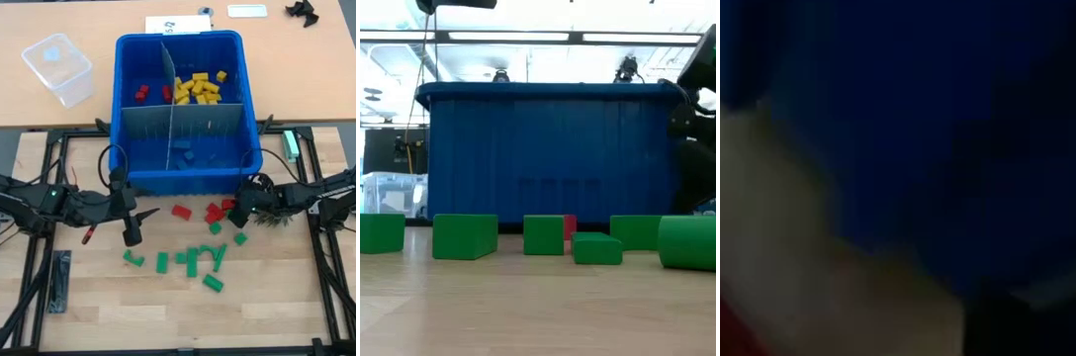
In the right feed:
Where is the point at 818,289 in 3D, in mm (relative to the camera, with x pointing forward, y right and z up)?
(145, -15, -20)

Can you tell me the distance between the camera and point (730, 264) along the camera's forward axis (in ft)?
0.47

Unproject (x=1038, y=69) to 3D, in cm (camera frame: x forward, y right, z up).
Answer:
(7.7, 1.3, 1.0)

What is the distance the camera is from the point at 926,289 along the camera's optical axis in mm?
151

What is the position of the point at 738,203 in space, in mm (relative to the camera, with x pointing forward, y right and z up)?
(147, -30, -5)

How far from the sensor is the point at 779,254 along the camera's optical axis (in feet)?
0.48

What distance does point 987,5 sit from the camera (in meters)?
0.07

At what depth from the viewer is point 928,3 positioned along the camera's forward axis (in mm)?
79

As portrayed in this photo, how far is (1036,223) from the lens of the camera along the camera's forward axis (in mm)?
104

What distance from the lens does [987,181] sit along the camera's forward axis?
104 millimetres

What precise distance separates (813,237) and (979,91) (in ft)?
0.24

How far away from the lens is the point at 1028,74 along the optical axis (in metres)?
0.08

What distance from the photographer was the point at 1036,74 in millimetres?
78
